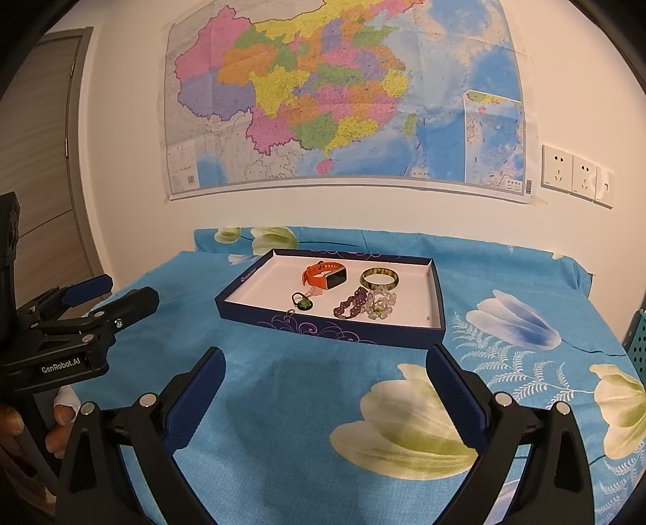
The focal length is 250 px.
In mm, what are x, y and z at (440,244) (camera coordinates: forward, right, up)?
(443, 227, 68)

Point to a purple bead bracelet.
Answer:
(350, 306)

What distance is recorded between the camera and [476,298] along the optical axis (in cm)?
32.9

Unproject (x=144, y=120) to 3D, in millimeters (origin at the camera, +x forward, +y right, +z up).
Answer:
(527, -593, 524)

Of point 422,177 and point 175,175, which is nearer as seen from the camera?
point 422,177

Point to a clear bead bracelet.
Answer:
(382,304)

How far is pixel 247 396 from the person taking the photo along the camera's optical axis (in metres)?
0.22

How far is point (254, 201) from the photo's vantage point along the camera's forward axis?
550mm

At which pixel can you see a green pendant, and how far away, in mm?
(303, 302), 348 mm

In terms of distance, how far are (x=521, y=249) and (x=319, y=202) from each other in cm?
44.4

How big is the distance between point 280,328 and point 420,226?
337 millimetres

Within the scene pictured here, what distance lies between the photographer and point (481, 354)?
234mm

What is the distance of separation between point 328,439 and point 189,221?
0.69 metres

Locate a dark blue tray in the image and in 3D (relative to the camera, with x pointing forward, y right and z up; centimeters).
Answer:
[331,329], at (28.0, 0.8, -5.8)

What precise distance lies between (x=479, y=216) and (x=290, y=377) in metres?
0.44

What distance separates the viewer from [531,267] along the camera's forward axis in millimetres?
378

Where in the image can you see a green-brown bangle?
(380,279)

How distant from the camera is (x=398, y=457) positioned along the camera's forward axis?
15.2 cm

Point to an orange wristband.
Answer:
(323, 276)

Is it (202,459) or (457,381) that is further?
(202,459)

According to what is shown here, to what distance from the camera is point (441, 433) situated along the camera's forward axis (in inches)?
6.42

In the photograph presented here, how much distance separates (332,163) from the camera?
45.8cm

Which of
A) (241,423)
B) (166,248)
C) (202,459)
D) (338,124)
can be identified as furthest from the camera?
(166,248)
